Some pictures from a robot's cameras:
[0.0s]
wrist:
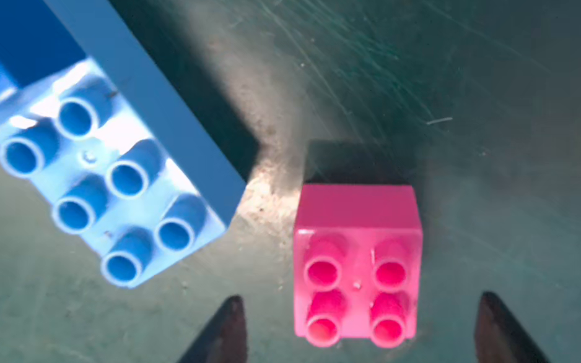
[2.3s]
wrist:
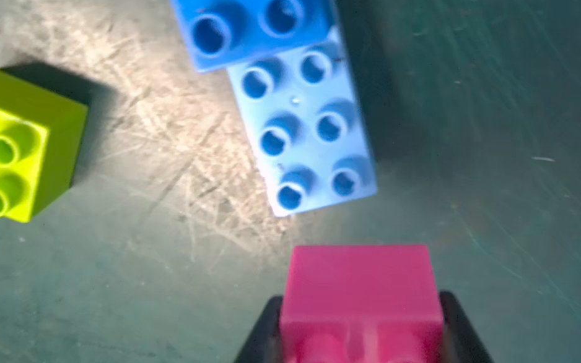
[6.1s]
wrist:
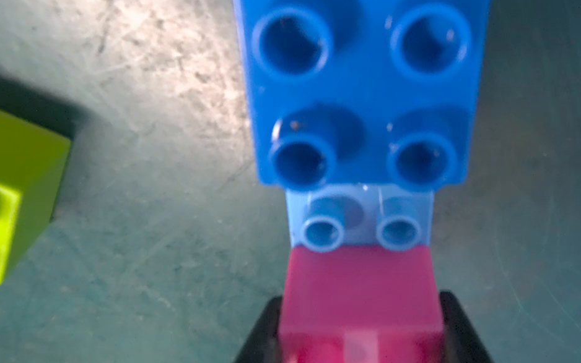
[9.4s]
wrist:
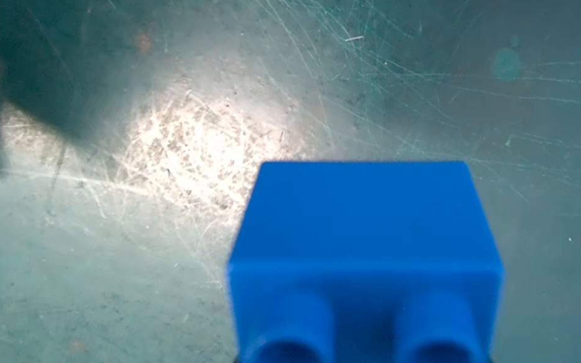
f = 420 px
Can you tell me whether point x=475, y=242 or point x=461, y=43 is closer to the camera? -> point x=475, y=242
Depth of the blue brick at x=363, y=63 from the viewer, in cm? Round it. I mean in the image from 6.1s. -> 6
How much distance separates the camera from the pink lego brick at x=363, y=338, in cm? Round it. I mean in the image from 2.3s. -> 8
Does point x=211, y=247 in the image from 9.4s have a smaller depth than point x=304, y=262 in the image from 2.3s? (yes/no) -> no
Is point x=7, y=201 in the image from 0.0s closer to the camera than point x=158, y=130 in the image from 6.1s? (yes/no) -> no
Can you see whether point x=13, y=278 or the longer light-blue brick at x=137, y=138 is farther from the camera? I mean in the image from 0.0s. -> point x=13, y=278
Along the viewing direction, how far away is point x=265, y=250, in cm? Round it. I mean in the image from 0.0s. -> 13
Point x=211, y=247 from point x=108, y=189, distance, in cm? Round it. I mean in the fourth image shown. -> 5
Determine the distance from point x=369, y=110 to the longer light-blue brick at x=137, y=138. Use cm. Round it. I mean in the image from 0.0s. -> 6
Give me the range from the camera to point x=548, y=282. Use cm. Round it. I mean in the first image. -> 13
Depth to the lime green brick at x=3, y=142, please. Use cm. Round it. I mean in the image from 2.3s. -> 13
